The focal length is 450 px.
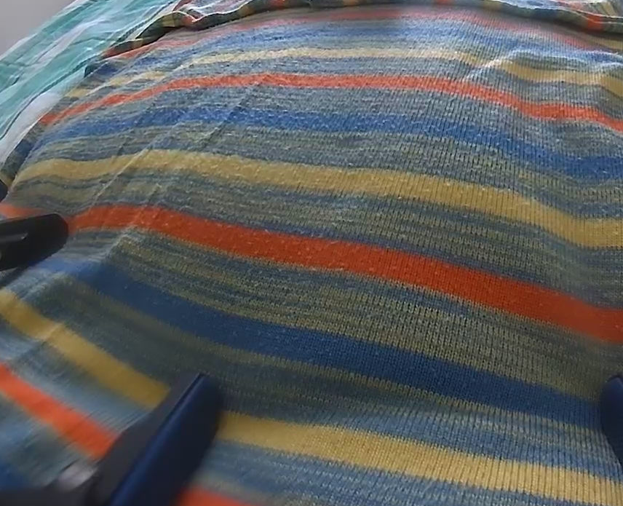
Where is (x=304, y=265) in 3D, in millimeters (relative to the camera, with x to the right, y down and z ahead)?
(-2, 3, 109)

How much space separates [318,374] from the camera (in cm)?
9.6

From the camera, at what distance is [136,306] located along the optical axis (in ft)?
0.388

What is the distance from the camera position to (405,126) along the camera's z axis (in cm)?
13.4

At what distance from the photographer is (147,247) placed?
0.125m

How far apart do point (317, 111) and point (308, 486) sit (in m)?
0.117

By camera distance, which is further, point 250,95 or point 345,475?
point 250,95

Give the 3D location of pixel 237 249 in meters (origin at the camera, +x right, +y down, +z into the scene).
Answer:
(-0.020, -0.001, 0.117)

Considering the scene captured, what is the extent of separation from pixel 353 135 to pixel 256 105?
46 millimetres

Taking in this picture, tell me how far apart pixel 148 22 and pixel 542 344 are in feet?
1.263

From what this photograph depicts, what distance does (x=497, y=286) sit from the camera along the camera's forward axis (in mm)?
93

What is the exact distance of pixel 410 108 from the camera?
0.462ft

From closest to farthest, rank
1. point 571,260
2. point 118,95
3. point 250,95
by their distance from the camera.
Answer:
point 571,260 < point 250,95 < point 118,95

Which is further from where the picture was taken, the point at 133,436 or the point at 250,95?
the point at 250,95

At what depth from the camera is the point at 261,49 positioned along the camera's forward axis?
199 millimetres

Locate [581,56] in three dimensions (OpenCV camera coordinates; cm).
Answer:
(11.2, -8.6, 15.2)

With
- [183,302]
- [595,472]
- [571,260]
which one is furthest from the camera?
[183,302]

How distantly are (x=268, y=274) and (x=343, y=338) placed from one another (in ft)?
0.085

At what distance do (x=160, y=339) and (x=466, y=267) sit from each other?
79 millimetres

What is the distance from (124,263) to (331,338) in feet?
0.224

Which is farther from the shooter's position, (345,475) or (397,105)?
(397,105)

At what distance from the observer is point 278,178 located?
0.418 ft

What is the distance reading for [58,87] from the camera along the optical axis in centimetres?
27.3
